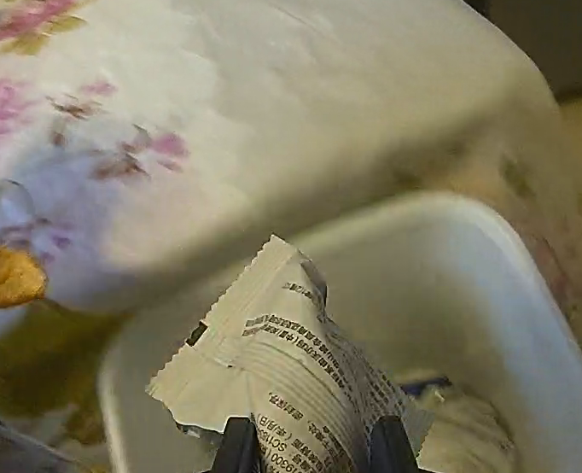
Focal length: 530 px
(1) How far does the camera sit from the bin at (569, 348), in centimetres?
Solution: 20.9 centimetres
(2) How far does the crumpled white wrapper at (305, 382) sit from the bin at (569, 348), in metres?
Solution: 0.153 metres
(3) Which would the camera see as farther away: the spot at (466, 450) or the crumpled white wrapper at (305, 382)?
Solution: the spot at (466, 450)
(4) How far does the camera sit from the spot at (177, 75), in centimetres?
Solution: 28.5 centimetres
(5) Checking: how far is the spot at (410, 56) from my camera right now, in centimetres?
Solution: 25.4 centimetres
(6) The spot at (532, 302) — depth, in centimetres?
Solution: 22.7 centimetres
